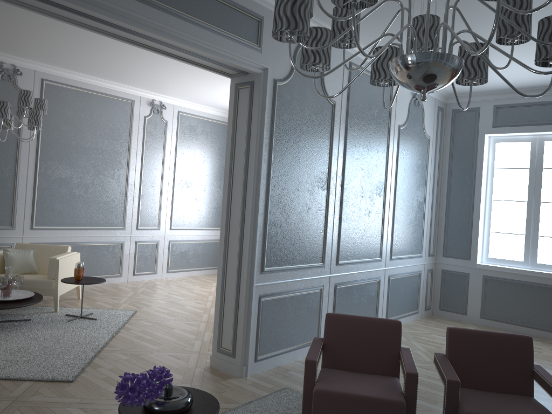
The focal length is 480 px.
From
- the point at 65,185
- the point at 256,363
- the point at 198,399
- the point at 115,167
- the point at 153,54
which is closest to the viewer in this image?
the point at 198,399

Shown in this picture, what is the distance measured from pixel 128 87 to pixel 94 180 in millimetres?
1381

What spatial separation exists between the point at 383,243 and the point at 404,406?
9.04 ft

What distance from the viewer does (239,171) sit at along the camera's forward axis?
353 cm

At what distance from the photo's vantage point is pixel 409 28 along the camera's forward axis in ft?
4.91

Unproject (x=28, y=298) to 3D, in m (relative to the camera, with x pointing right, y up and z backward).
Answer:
(-2.27, -0.92, -4.39)

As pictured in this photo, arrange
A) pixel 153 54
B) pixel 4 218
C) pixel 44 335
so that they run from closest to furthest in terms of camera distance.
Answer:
1. pixel 44 335
2. pixel 153 54
3. pixel 4 218

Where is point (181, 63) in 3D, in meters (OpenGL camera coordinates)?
(-1.05, 1.50, -5.31)

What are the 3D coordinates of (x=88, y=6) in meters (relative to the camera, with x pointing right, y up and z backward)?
(-0.96, 0.98, -2.44)

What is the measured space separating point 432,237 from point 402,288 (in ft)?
3.02

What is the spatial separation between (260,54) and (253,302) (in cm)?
178

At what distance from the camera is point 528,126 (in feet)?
17.7

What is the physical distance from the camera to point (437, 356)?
2.70m

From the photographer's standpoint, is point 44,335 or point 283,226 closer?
point 283,226

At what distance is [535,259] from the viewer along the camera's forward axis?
5.43 meters

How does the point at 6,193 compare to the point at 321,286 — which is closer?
the point at 321,286

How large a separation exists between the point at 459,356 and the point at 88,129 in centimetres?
532

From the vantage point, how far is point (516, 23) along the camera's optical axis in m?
1.70

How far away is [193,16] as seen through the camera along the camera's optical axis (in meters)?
2.93

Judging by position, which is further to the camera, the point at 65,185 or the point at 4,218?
the point at 65,185

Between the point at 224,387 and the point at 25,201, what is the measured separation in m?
3.84

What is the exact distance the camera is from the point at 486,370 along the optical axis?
263 cm

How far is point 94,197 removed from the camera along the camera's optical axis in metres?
6.38
